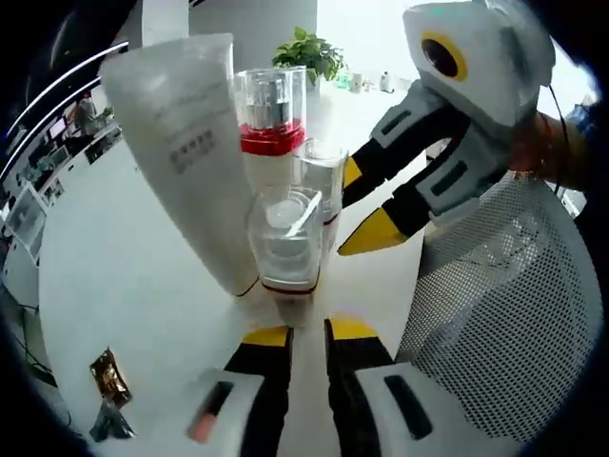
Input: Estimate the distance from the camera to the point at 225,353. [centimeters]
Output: 13.3
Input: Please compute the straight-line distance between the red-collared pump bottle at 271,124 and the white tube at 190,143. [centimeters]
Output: 5.0
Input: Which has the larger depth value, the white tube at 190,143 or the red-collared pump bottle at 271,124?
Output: red-collared pump bottle
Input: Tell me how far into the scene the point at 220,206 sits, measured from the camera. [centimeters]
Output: 8.7
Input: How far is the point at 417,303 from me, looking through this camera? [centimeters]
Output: 17.6
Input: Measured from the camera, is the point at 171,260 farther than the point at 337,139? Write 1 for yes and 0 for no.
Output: 0
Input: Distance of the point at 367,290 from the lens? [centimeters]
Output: 17.7
